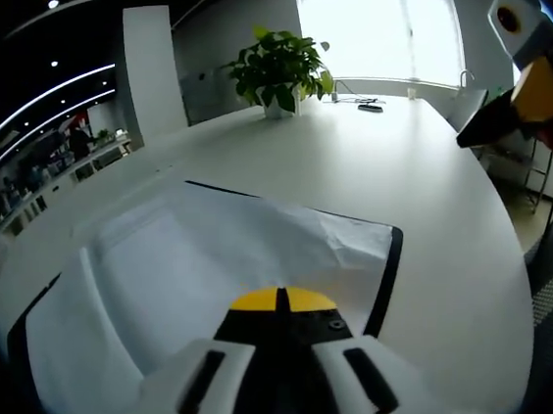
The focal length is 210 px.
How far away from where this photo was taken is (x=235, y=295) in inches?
4.78

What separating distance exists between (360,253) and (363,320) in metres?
0.048

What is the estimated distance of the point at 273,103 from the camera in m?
0.638

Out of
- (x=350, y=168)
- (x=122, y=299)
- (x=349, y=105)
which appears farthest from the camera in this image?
(x=349, y=105)

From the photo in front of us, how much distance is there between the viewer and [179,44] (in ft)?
8.737

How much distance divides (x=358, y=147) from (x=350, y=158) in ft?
0.190

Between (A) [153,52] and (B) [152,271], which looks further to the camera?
(A) [153,52]

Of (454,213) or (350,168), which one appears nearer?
(454,213)

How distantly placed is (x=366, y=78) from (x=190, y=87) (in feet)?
8.803

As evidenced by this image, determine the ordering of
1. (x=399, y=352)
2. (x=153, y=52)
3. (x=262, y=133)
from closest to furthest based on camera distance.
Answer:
(x=399, y=352)
(x=262, y=133)
(x=153, y=52)

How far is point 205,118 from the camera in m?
3.159

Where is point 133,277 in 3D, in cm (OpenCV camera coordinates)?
(-12.1, 6.2, 13.8)

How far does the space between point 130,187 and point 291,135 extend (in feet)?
1.260

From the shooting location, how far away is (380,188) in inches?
8.63

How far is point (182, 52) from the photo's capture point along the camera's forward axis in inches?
107.41

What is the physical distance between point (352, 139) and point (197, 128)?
73.7 centimetres

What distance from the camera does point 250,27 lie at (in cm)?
198.6

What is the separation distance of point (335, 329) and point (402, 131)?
49.2 centimetres

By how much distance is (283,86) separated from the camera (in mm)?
565

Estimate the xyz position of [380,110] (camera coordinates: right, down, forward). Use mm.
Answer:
(392, -361, 643)

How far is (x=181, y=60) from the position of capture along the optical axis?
2.812m

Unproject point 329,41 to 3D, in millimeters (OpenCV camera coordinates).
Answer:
(580, -1819, 1680)

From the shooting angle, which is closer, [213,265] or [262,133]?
[213,265]
